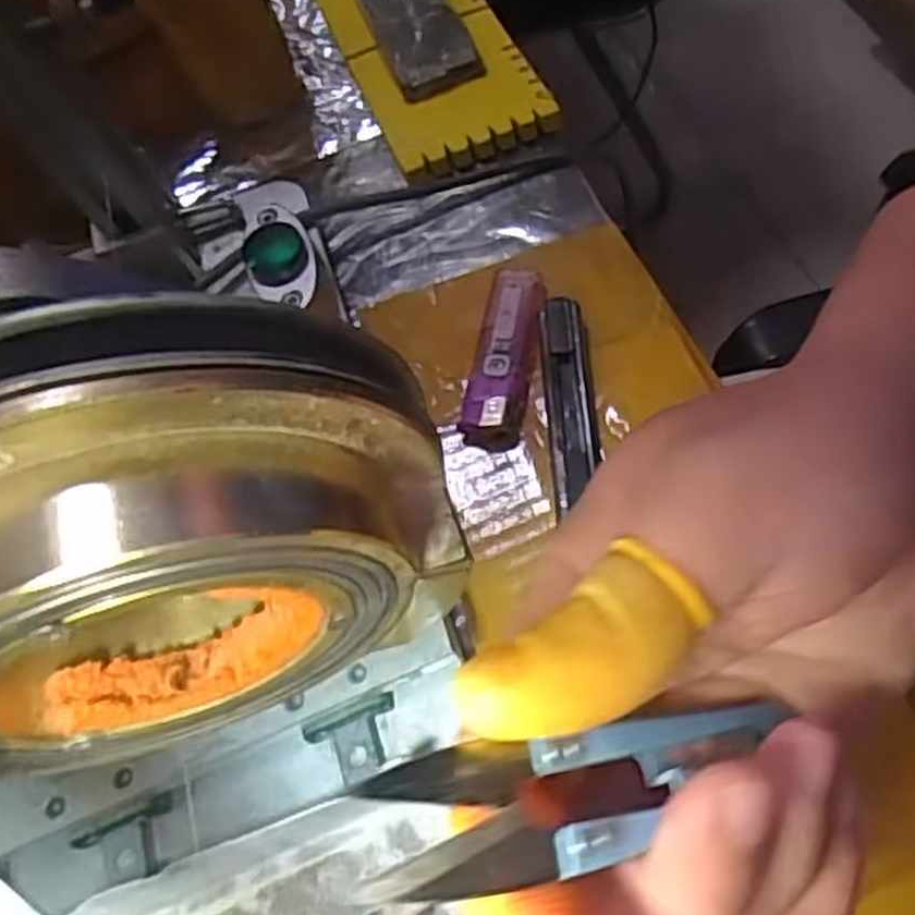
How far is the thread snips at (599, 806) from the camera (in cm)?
15.5
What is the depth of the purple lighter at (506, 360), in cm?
35.8
